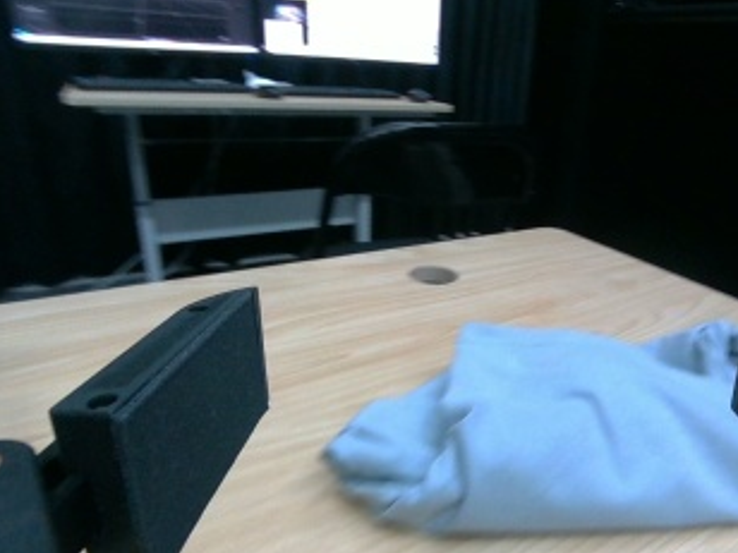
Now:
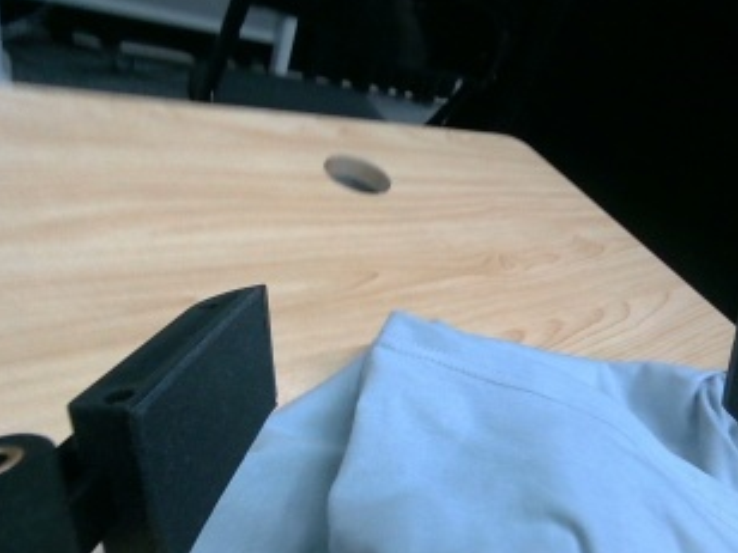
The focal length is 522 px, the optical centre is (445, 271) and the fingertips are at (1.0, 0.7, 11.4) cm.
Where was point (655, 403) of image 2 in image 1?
[670, 353]
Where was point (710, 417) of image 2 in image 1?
[705, 350]
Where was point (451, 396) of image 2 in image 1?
[508, 358]
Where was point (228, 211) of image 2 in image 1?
[354, 309]
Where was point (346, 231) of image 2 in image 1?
[433, 306]
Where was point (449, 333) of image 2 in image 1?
[507, 329]
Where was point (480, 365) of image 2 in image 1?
[530, 340]
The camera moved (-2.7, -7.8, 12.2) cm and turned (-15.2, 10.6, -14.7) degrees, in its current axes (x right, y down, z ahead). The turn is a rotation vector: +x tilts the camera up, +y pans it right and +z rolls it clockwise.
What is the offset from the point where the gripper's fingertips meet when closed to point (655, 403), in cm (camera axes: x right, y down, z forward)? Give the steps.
In image 1: (670, 353)
Lens distortion: small
With the camera's turn undone = (670, 353) rotated by (15.2, -10.6, 14.7) degrees = (552, 253)
Parallax in y = 253 - 403 = -150 px
Pixels from centre = 253 - 271 = -18 px
Depth = (focal length · move down - pixels from centre · move ahead) / parallax = (522 · (-7.8) - (-18) · 12.2) / (-150) = (-4071.6 - (-219.6)) / (-150) = -3852 / (-150) = 25.7 cm
Right of the camera = (x - centre x) · depth / focal length = (655 - 445) · 25.7 / 522 = 10.3 cm
Down from the camera = (y - centre y) · depth / focal length = (403 - 271) · 25.7 / 522 = 6.5 cm
Offset = (right, down, depth) - fingertips = (10.3, 6.5, 25.7) - (1.0, 0.7, 11.4) = (9.3, 5.8, 14.3) cm
If I closed now, would that point be between the fingertips? no
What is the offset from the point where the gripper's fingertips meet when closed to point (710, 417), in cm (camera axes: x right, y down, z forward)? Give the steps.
In image 1: (705, 350)
Lens distortion: small
With the camera's turn undone = (705, 350) rotated by (15.2, -10.6, 14.7) degrees = (582, 258)
Parallax in y = 258 - 417 = -159 px
Pixels from centre = 258 - 271 = -13 px
Depth = (focal length · move down - pixels from centre · move ahead) / parallax = (522 · (-7.8) - (-13) · 12.2) / (-159) = (-4071.6 - (-158.6)) / (-159) = -3913 / (-159) = 24.6 cm
Right of the camera ≈ 12.6 cm
Down from the camera ≈ 7.0 cm
Offset = (right, down, depth) - fingertips = (12.6, 7.0, 24.6) - (1.0, 0.7, 11.4) = (11.6, 6.3, 13.2) cm
If I closed now, would that point be between the fingertips? no
